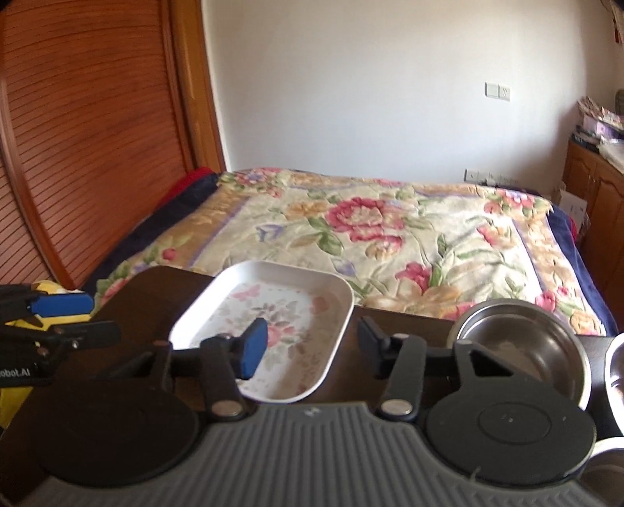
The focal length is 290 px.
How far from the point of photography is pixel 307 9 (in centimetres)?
133.8

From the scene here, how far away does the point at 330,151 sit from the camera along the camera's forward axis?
1.908 meters

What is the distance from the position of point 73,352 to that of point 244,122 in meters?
2.058

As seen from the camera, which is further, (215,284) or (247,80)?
(247,80)

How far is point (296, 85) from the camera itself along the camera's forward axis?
5.547ft

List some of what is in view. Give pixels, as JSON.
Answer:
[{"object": "floral plate", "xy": [272, 323]}]

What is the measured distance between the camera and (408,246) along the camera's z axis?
2.669 ft

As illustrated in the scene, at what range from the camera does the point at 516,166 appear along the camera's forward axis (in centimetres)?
151.7

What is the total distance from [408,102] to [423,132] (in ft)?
0.702

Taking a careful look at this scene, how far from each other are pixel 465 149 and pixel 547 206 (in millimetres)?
869

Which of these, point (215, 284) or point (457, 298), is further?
point (457, 298)

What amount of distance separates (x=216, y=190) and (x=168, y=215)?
263mm

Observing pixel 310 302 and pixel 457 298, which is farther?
pixel 457 298

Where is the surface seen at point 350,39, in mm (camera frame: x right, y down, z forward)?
(223, -1336, 1410)

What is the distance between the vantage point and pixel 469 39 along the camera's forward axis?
1170mm

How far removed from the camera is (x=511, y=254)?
733 millimetres

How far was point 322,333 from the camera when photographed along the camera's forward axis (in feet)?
0.838

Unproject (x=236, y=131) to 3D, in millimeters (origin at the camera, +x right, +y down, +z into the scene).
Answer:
(-587, -950, 2016)
